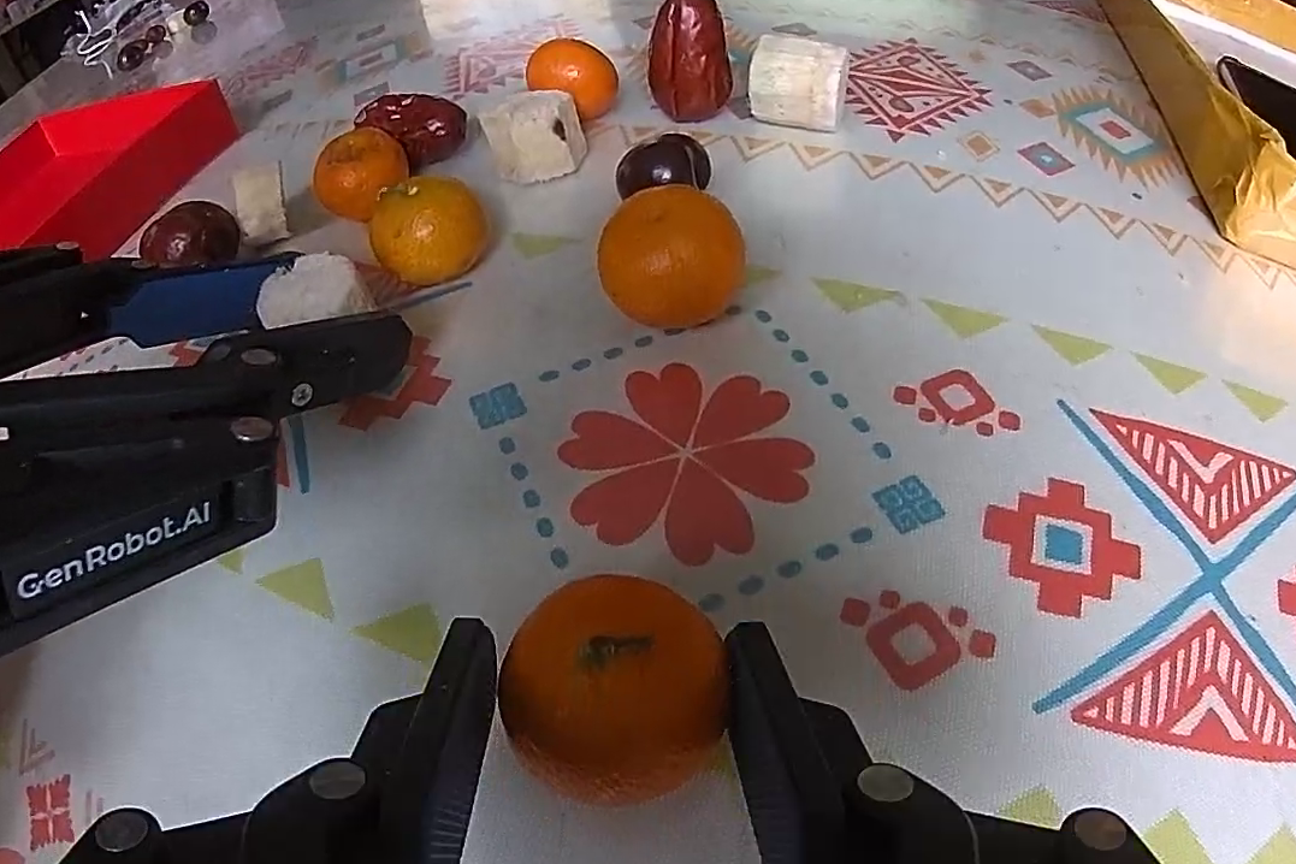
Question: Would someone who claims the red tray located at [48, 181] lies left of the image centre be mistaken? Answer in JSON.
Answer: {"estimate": "no"}

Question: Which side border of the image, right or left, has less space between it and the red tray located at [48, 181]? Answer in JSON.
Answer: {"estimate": "left"}

